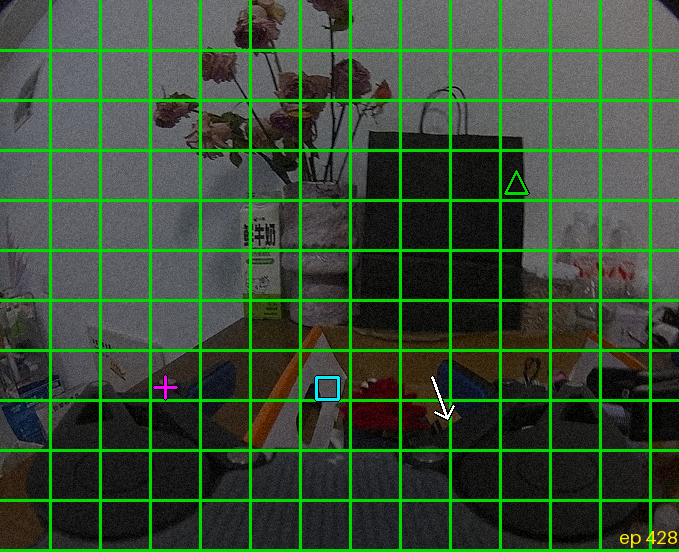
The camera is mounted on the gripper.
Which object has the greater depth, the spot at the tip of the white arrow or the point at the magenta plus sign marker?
the spot at the tip of the white arrow
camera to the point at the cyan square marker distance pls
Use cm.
about 28.0 cm
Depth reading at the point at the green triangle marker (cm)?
about 40.8 cm
